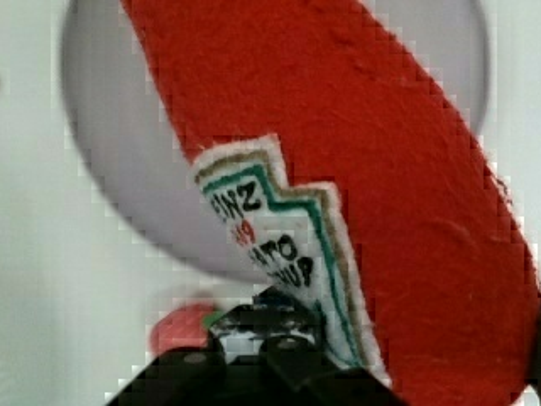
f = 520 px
which of point [21, 153] and point [278, 361] does the camera see from farther away
Reply in plain English.
=> Probably point [21, 153].
Estimate the camera's range to point [88, 261]. Reply in plain English.
=> 327 mm, roughly.
How far is point [88, 261] from point [21, 153]? Reply in plain English.
=> Somewhere around 79 mm.
